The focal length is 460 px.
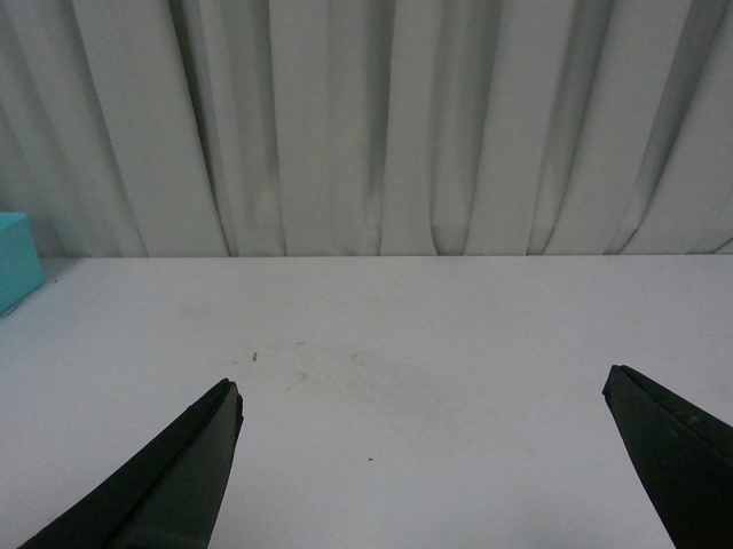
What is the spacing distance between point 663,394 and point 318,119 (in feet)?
1.729

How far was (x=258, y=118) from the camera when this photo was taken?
1.839ft

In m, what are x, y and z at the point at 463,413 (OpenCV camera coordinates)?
(0.093, 0.129, 0.441)

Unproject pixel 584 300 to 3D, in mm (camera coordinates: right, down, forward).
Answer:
(294, 27, 612)

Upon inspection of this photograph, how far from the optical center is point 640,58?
516mm

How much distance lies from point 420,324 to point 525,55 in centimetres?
33.5

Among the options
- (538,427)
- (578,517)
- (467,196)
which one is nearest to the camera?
(578,517)

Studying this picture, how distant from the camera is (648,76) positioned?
0.526 m

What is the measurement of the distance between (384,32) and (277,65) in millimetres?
127

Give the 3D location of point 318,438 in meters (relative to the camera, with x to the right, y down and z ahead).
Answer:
(-0.044, 0.145, 0.415)

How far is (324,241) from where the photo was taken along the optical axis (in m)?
0.650

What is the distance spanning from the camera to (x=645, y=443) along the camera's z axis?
8.8 cm

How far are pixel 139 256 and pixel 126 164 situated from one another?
163mm

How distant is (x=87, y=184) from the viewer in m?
0.606

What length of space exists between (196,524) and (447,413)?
0.386 metres

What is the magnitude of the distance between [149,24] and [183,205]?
218 millimetres

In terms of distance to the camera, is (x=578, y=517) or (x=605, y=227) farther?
(x=605, y=227)

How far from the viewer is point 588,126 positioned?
568 millimetres

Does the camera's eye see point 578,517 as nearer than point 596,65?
Yes

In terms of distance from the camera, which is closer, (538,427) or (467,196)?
(538,427)

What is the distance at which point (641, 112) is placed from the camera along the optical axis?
0.548 meters

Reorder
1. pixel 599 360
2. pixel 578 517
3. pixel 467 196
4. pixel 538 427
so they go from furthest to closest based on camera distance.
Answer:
pixel 467 196 > pixel 599 360 > pixel 538 427 > pixel 578 517

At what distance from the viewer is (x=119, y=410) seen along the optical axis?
44.7 centimetres
